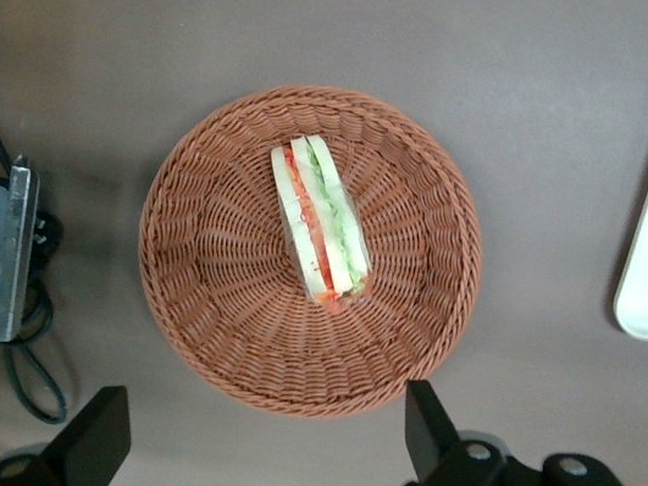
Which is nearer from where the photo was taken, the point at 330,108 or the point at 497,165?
the point at 330,108

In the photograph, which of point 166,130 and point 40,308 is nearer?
point 166,130

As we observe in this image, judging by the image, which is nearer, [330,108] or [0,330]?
[330,108]

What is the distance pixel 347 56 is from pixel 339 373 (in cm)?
29.4

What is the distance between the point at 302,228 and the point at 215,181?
0.391 ft

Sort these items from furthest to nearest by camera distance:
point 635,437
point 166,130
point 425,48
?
point 635,437, point 166,130, point 425,48

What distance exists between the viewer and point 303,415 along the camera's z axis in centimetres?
44.2

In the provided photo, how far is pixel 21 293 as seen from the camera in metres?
0.411

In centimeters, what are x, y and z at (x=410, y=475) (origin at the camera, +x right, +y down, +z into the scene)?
(9.3, 24.9, 50.9)

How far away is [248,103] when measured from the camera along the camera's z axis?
0.374 meters

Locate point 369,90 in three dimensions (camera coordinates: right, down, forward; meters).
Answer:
(0.041, -0.136, 0.420)

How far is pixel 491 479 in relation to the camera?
0.097 meters

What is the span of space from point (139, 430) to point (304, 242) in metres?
0.322

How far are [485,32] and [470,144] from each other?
0.097 meters

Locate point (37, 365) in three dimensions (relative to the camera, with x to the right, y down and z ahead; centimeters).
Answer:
(-29.9, 12.8, 50.0)

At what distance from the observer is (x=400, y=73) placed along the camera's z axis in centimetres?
41.5

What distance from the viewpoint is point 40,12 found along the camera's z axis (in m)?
0.424

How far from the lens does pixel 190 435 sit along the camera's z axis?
0.516m

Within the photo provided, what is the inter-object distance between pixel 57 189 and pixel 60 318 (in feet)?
0.440

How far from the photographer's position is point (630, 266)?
1.429ft

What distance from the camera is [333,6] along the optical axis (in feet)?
1.333

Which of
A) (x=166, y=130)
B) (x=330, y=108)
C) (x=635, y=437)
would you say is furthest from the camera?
(x=635, y=437)

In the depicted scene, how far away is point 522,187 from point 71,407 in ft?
1.699
